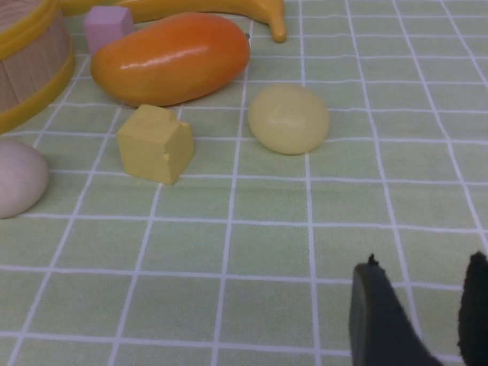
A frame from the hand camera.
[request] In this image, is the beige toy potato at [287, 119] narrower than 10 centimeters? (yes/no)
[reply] yes
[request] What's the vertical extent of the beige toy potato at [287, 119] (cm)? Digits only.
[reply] 3.7
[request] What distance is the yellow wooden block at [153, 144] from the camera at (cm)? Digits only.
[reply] 29.6
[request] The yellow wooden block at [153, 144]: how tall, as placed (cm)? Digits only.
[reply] 3.6
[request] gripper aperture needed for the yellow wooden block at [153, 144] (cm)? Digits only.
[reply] 5.3
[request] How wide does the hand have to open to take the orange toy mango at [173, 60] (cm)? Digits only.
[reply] 6.2
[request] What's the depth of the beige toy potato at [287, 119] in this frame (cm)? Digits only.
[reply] 31.6
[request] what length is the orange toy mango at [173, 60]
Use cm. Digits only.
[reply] 11.7
